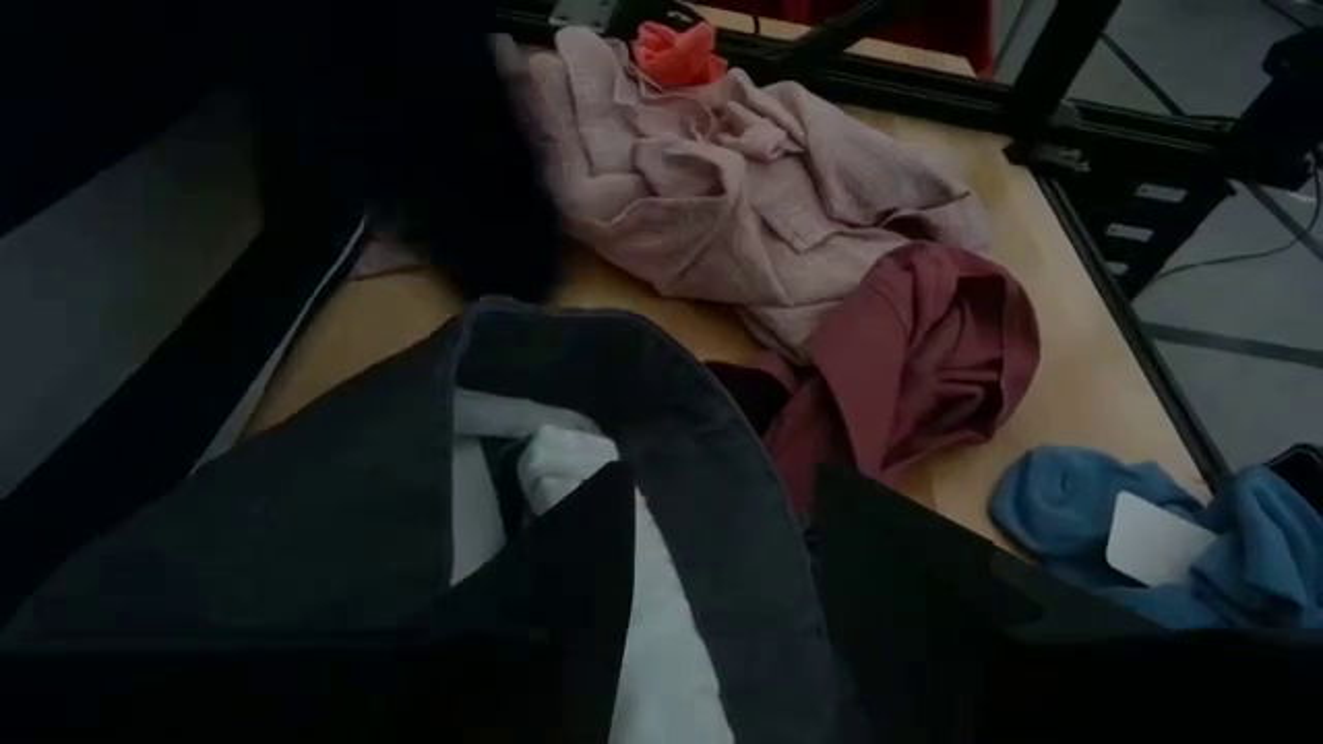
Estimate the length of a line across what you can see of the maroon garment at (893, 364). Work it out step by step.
Real span ≈ 8.5 cm
Opposite edges: (858, 288), (933, 450)
Apparent span = √((933 − 858)² + (450 − 288)²) = 179 px
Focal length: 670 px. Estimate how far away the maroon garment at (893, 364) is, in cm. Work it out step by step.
Depth = focal length × real span ÷ apparent span = 670 × 8.5 ÷ 179 = 31.8 cm
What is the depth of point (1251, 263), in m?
2.312
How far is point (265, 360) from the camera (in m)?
0.295
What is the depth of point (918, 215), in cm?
40.6
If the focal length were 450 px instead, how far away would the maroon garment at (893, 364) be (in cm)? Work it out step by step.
Depth = focal length × real span ÷ apparent span = 450 × 8.5 ÷ 179 = 21.4 cm
